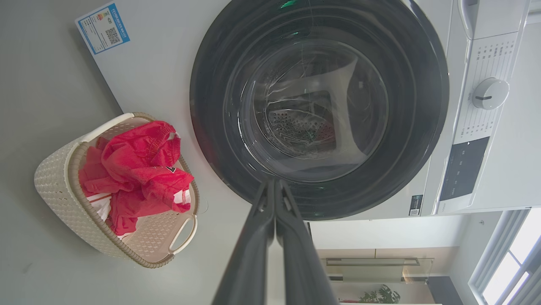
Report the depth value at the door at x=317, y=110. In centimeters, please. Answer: Around 43.8 cm
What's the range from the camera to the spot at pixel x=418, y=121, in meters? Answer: Around 0.360 m
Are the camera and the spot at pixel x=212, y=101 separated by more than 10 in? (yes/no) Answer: Yes
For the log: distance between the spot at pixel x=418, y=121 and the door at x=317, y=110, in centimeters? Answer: Around 18.4 cm
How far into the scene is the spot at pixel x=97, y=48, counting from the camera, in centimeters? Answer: Around 38.5 cm
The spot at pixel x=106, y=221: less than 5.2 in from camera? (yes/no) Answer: No
